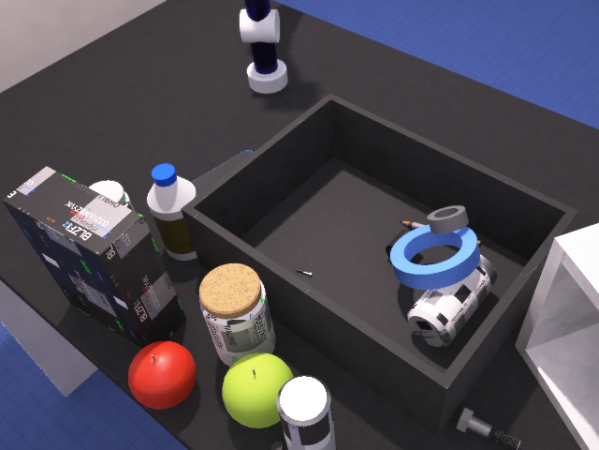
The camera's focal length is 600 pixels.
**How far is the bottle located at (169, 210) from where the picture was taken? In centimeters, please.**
The bottle located at (169, 210) is at a depth of 80.5cm.

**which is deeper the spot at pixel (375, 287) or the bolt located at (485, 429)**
Depth comparison of the spot at pixel (375, 287) and the bolt located at (485, 429): the farther is the spot at pixel (375, 287).

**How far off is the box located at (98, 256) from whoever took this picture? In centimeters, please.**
From where the picture was taken, the box located at (98, 256) is about 62.9cm away.

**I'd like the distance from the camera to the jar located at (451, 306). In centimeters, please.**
The estimated depth of the jar located at (451, 306) from the camera is 71.9cm.

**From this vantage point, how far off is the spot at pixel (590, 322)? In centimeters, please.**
Relative to the camera, the spot at pixel (590, 322) sits at a depth of 72.4cm.

